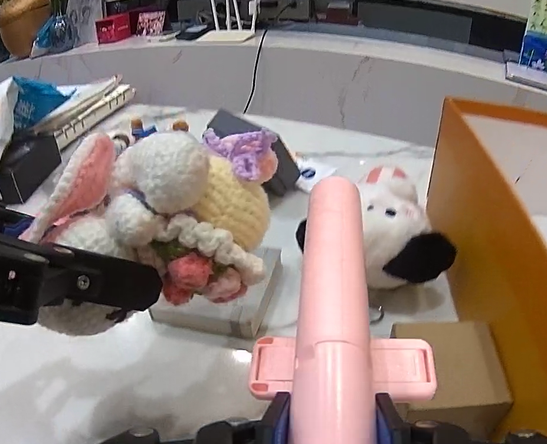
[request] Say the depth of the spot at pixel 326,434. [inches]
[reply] 4.0 in
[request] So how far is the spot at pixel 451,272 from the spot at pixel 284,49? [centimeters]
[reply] 125.2 cm
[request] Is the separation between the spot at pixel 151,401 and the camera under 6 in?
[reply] no
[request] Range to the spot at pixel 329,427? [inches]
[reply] 4.1 in
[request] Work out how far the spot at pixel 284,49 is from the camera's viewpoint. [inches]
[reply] 55.4 in
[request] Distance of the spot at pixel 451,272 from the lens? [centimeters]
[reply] 32.2 cm
